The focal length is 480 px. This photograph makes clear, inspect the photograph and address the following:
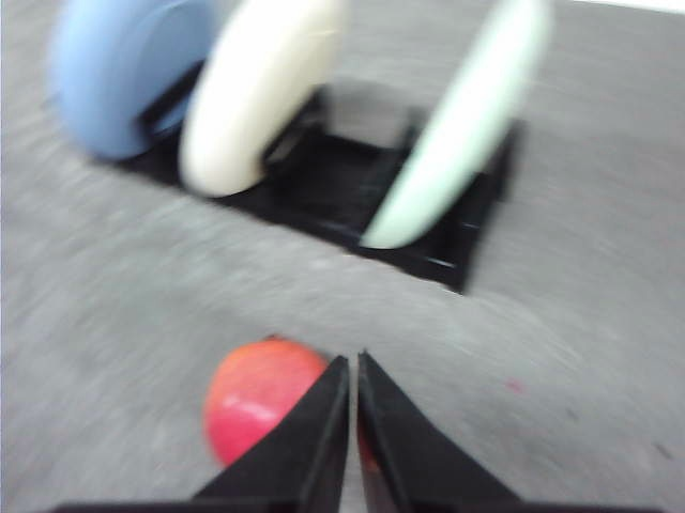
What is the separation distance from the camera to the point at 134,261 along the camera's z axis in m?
0.42

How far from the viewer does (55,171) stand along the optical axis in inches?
19.49

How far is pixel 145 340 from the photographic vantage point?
368 millimetres

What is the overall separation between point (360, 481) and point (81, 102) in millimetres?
334

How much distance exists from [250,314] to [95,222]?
0.618ft

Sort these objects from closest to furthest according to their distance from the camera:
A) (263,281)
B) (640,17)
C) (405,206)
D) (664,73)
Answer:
(405,206)
(263,281)
(664,73)
(640,17)

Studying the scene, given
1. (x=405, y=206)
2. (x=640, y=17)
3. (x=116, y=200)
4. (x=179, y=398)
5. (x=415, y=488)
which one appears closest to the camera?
(x=415, y=488)

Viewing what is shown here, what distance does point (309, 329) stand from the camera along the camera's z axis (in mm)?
363

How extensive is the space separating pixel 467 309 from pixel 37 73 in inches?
23.97

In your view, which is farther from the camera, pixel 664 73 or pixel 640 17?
pixel 640 17

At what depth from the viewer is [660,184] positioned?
16.57 inches

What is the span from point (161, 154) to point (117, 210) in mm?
67

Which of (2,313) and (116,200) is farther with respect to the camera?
(116,200)

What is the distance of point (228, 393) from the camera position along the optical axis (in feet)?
0.87

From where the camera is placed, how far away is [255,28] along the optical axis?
30.0 centimetres

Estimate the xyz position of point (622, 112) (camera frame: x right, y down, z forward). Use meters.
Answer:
(0.267, -0.141, 0.481)

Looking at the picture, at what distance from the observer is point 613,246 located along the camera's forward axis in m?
0.39

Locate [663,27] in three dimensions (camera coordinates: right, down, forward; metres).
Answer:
(0.364, -0.267, 0.565)

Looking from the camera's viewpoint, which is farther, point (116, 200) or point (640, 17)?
point (640, 17)

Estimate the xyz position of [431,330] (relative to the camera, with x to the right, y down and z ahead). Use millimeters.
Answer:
(59, 55, 354)

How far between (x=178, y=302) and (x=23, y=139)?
314 millimetres

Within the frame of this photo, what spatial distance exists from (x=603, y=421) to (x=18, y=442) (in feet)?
1.26

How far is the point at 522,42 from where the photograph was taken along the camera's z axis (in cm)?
24.0
